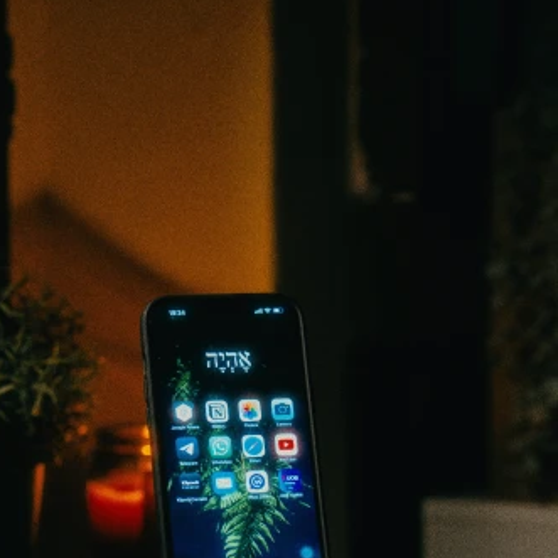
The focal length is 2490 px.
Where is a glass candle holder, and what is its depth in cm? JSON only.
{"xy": [122, 488], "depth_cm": 141.2}
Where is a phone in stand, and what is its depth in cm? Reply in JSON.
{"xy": [236, 462], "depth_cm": 120.5}
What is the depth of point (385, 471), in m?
1.576
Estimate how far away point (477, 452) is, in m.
1.632
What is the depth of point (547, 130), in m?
1.621
